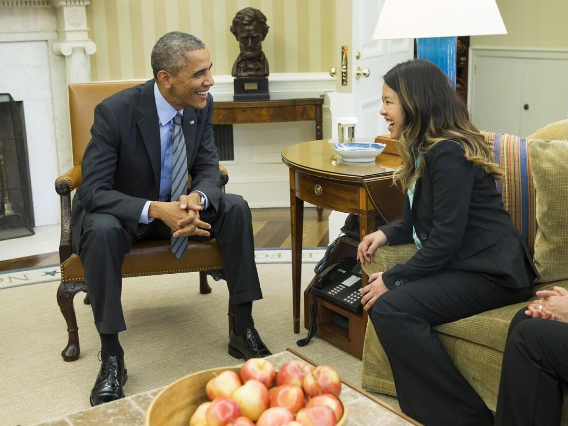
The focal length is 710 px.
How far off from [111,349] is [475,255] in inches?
47.5

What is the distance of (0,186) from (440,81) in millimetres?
3249

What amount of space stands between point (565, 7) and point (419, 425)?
4.75m

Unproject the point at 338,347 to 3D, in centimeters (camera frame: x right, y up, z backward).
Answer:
(20, -50, -265)

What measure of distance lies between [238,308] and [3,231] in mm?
2403

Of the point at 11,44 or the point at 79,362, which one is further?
the point at 11,44

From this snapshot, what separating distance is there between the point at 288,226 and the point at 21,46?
198cm

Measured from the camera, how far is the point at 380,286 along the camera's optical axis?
6.81 feet

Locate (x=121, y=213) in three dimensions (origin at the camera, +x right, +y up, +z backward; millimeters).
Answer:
(-547, -2, -2366)

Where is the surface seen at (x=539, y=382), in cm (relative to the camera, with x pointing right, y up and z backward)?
(60, -40, -166)

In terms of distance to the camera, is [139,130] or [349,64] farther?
[349,64]

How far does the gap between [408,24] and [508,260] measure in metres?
0.90

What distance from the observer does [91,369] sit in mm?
2527

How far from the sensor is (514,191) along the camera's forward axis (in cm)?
222

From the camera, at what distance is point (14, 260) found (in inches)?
152

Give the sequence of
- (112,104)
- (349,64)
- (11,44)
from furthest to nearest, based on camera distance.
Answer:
(11,44)
(349,64)
(112,104)

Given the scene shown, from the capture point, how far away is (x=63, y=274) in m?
2.45

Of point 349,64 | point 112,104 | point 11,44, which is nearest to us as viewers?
point 112,104

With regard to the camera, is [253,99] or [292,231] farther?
[253,99]

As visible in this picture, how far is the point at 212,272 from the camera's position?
2584mm

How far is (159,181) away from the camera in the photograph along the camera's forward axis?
255 centimetres

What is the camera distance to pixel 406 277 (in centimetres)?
206

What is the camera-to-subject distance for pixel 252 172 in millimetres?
4880
